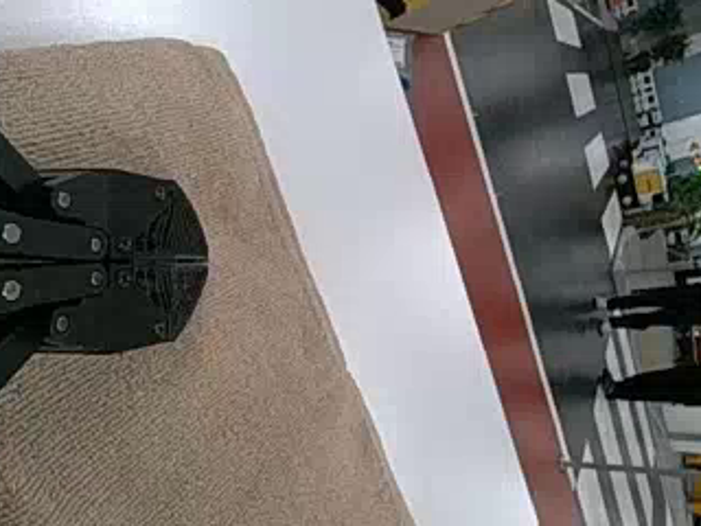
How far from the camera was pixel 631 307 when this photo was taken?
4.533 meters

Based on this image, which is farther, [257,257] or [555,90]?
[555,90]

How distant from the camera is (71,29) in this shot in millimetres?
202

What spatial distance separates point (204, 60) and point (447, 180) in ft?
7.452

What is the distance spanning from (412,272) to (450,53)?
8.959 ft

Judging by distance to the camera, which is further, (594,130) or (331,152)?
(594,130)

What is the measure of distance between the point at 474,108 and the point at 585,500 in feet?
9.429

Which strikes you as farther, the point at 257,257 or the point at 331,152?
the point at 331,152

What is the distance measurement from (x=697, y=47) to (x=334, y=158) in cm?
1478.5

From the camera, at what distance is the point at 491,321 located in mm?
2586

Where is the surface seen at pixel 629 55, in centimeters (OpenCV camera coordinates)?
(719.5, -533.6, 1185.3)

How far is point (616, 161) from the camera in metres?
8.051

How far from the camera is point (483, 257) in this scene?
262.4 centimetres

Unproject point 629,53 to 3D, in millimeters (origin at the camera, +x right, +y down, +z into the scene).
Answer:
(7195, -5392, 11852)

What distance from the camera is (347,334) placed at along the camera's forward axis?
0.308m

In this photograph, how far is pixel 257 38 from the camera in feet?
0.945

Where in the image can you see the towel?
[263,417]

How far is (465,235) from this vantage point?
2.491m
